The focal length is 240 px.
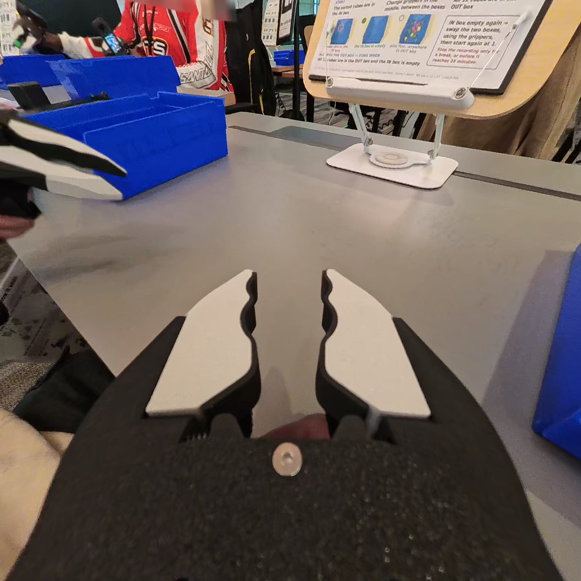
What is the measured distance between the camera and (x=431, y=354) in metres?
0.08

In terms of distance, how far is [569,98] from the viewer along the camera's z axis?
1.09 meters

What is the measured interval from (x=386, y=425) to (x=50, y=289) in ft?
1.17

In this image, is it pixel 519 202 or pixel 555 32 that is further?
pixel 519 202

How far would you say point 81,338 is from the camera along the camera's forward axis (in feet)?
2.21

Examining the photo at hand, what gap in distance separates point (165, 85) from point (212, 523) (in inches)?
44.36

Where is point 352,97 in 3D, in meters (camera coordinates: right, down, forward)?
(0.098, -0.306, 0.386)

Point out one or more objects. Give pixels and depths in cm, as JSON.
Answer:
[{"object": "blue box", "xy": [151, 138], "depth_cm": 40.1}, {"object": "white stand", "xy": [393, 166], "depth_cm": 46.8}, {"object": "instruction board", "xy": [424, 41], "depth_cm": 32.6}, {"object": "table", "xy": [283, 226], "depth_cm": 34.6}, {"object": "red shirt", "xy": [176, 34], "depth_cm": 104.7}]

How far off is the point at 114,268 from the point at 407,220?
1.275ft

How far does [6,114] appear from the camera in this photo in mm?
232

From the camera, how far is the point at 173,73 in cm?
81.2

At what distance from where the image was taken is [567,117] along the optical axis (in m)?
1.15

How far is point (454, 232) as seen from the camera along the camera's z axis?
325 millimetres

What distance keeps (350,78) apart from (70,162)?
1.280 ft

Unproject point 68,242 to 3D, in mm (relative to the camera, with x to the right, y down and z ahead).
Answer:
(-300, -65, 330)

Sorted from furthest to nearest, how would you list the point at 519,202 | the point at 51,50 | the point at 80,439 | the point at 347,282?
the point at 51,50 > the point at 519,202 > the point at 347,282 > the point at 80,439

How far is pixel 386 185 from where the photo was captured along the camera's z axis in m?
0.43
